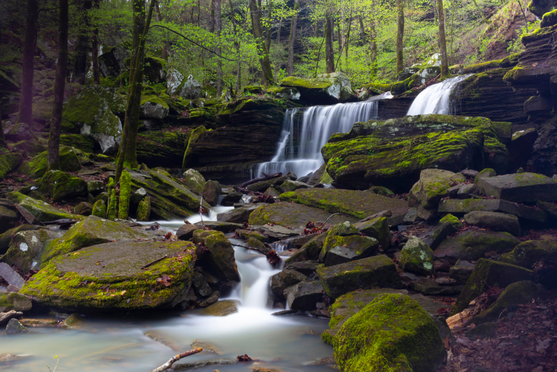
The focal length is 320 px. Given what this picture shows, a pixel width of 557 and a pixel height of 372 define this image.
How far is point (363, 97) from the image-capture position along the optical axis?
69.4 ft

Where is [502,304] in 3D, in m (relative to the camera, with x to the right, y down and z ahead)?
(2.58, 1.36, 3.74)

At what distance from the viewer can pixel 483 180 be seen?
7.20 m

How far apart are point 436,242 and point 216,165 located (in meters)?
12.9

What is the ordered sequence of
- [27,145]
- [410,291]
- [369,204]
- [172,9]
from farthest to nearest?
[172,9] → [27,145] → [369,204] → [410,291]

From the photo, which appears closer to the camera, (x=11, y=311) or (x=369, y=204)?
(x=11, y=311)

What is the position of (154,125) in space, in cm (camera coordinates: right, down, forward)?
(-670, -324, 1748)

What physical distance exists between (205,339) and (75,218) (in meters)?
5.68

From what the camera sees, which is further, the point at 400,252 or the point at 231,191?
the point at 231,191

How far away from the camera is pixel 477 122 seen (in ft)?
35.1

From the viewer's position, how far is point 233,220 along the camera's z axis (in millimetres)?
9734

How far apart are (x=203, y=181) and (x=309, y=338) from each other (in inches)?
410

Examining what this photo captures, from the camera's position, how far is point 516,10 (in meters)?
21.3

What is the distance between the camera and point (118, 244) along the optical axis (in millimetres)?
5934

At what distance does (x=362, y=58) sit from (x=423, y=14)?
1006 cm

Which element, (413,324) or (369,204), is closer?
(413,324)

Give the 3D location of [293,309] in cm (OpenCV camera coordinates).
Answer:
(24, 202, 530)

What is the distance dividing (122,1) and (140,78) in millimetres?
10466

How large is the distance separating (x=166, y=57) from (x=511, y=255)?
25.7m

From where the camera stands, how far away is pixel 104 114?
15930mm

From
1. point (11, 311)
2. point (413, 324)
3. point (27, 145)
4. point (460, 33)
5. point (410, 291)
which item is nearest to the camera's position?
point (413, 324)

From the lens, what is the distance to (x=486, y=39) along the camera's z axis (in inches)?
917

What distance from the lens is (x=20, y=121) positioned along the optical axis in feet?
47.2
